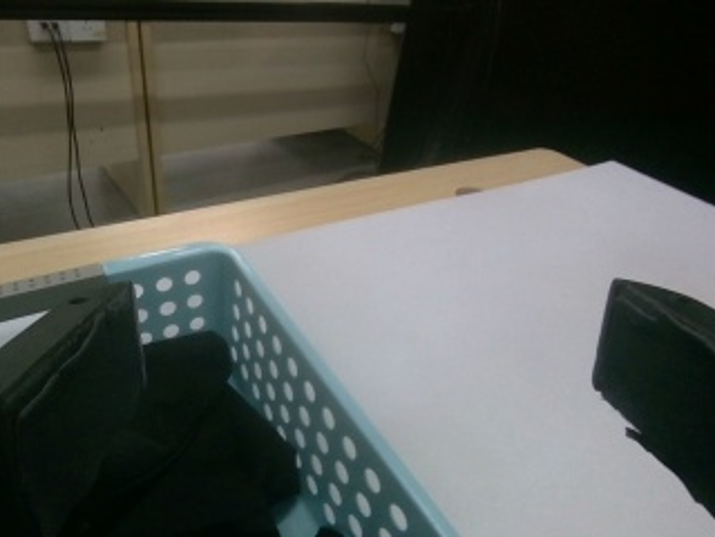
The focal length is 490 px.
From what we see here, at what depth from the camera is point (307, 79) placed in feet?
5.309

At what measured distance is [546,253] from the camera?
1.514ft

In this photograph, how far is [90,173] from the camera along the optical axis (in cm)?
170.0

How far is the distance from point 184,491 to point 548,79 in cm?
132.4

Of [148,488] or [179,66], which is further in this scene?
[179,66]

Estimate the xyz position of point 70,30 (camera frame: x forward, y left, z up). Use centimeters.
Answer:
(108.6, 68.3, 56.7)

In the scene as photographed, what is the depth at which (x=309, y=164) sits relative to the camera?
2.072 meters

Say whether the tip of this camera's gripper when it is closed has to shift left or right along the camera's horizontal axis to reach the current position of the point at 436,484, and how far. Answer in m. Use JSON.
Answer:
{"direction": "right", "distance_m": 0.040}

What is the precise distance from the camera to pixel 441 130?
1.588m

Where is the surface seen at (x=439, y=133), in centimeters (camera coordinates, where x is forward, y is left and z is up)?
(160.0, -26.1, 44.0)

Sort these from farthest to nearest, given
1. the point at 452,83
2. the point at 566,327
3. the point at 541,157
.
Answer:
1. the point at 452,83
2. the point at 541,157
3. the point at 566,327

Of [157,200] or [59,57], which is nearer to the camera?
[59,57]

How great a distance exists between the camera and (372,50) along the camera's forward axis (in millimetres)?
1723

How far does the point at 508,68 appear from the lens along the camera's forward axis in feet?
4.525

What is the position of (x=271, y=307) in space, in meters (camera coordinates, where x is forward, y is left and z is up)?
(0.218, 0.039, -0.018)

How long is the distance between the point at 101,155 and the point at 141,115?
0.161 meters

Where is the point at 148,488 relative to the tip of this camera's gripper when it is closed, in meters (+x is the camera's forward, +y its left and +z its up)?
(0.085, 0.089, -0.087)

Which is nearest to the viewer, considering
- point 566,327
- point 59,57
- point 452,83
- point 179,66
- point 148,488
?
point 148,488

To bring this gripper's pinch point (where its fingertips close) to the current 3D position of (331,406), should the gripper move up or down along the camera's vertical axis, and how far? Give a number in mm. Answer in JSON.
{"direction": "down", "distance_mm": 47}

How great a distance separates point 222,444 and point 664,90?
111.8 centimetres

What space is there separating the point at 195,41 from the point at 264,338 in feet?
4.379

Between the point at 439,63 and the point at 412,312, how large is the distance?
50.98 inches

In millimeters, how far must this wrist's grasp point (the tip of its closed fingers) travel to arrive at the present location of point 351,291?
256

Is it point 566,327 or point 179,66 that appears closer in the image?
point 566,327

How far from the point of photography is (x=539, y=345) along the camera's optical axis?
0.356m

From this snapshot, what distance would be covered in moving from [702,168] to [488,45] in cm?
67.0

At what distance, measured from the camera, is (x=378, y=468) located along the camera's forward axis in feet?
0.552
